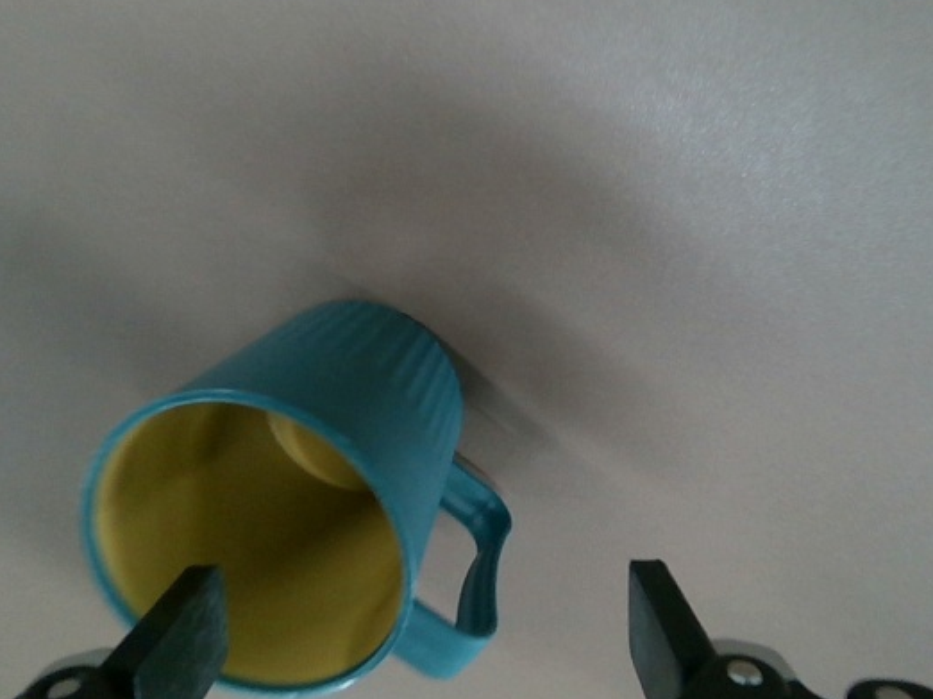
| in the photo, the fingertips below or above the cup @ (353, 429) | Below |
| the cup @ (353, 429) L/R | Left |
